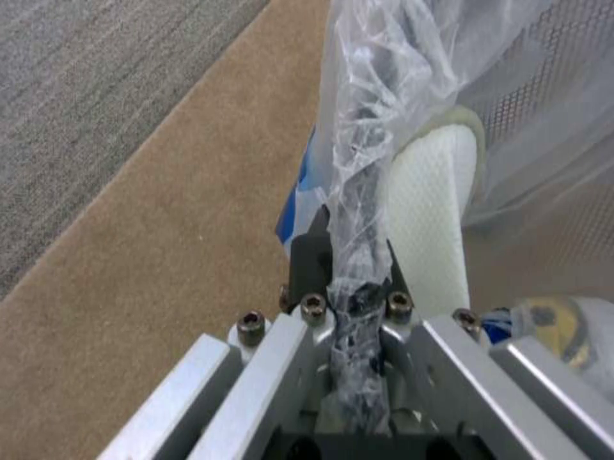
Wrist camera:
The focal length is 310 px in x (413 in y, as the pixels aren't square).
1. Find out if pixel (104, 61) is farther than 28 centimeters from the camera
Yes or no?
yes
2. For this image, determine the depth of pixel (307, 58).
62.2 centimeters or so.
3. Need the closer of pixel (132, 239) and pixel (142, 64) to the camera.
Pixel (132, 239) is nearer the lens.
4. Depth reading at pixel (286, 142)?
The camera is 53.6 centimeters from pixel (286, 142).
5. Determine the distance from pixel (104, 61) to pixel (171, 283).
approx 32.3 centimeters
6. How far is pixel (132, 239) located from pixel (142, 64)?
My estimate is 25.1 centimeters.
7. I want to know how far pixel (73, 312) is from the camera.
38.2 centimeters.
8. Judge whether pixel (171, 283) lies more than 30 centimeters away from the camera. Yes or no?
yes
